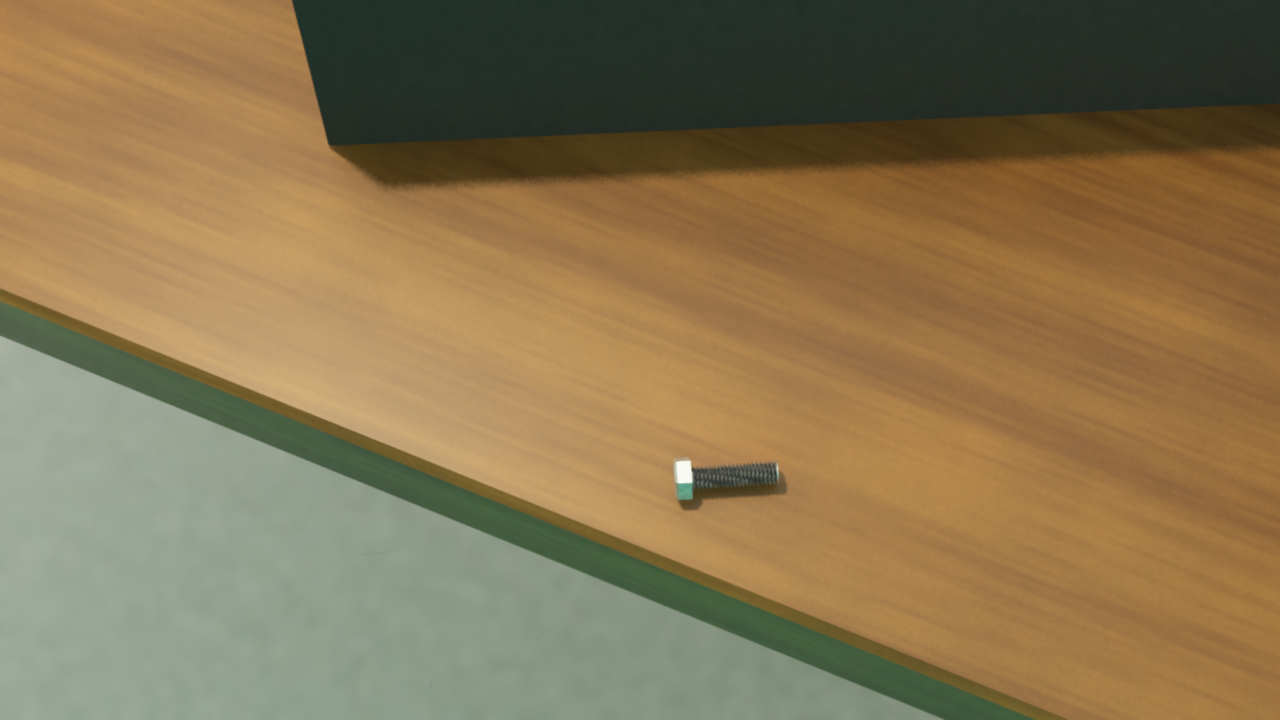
Input: Relative to the camera, is the bolt near x=720, y=475 nearer than the spot at x=466, y=590? Answer yes or no.
Output: Yes
Input: Could you estimate how far the spot at x=466, y=580 is from the camera? Answer in a sentence.
Output: Along the camera's viewing axis, the spot at x=466, y=580 is 45.1 inches out.
Input: Work out how far the spot at x=918, y=651 is from the camera's viewpoint. Answer in a sentence.
Output: The picture puts the spot at x=918, y=651 at a depth of 20.1 inches.
Input: depth of the spot at x=844, y=2
Answer in a sentence.
Output: In camera coordinates, the spot at x=844, y=2 has a depth of 19.8 inches.
Input: Along the viewing direction, how far away is the spot at x=480, y=109? Answer in a sentence.
Output: The picture puts the spot at x=480, y=109 at a depth of 21.1 inches.
Input: Guess how far the spot at x=1171, y=270 is from the lens. Answer in a sentence.
Output: The distance from the camera to the spot at x=1171, y=270 comes out to 21.2 inches.
